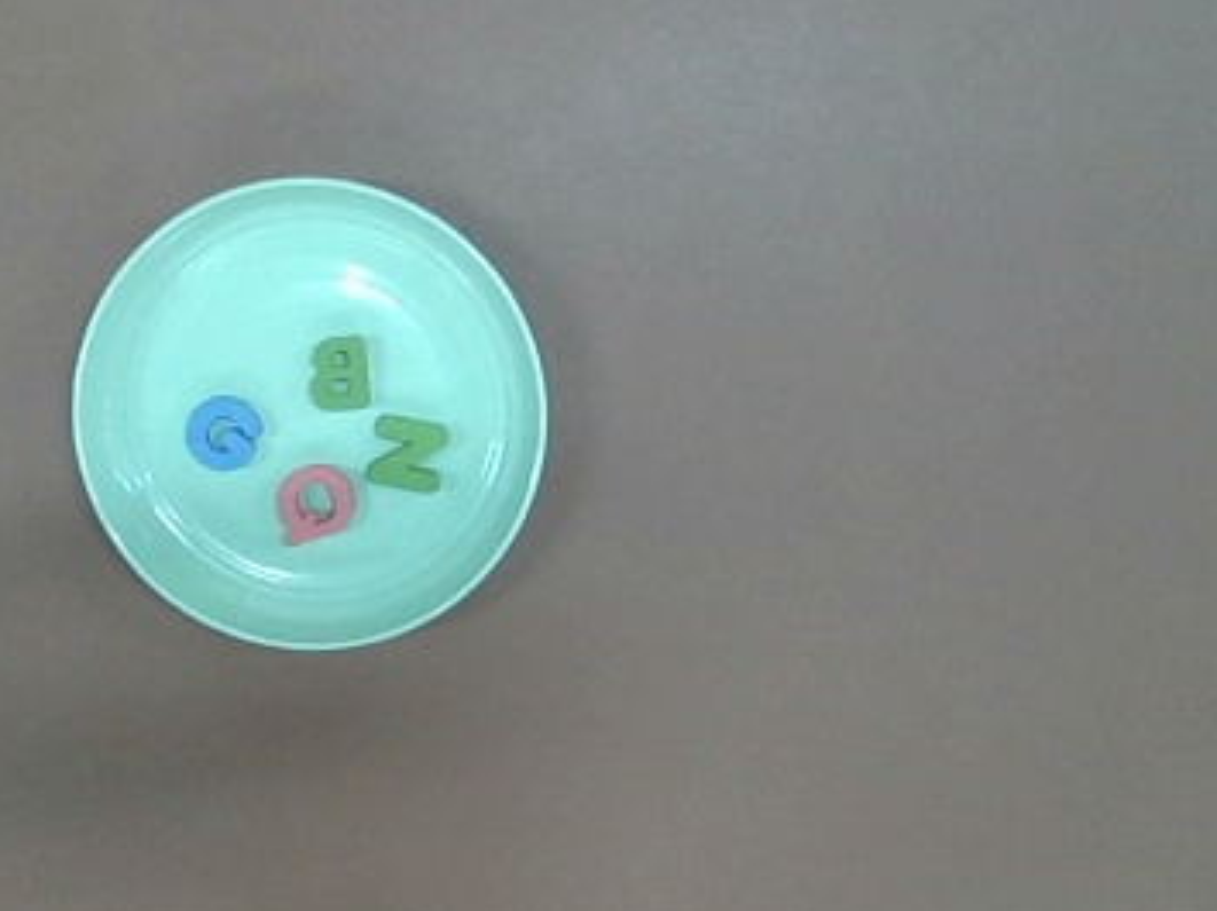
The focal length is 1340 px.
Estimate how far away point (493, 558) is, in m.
0.567
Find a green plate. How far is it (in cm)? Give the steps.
Location: (187, 538)
Edge pixels: (73, 415), (548, 415)
Size in the image = 548 - 73 = 475 px
True size ≈ 19.9 cm
Depth = focal length * true size / size in the image = 1340 * 19.9 / 475 = 56.1 cm
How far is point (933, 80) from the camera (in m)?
0.551
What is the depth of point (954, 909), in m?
0.620
